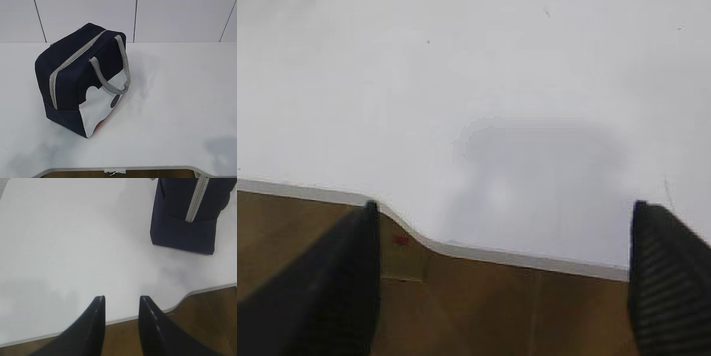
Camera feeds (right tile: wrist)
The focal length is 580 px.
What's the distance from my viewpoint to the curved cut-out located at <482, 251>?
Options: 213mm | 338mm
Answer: 338mm
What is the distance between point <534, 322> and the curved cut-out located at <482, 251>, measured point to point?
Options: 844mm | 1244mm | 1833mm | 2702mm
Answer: 844mm
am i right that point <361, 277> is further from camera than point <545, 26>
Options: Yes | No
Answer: No
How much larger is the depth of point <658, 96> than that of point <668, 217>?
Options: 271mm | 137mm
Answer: 271mm
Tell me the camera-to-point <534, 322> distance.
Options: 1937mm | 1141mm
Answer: 1141mm
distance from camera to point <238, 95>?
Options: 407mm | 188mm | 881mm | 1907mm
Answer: 407mm
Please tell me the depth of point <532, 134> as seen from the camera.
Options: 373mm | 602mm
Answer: 373mm
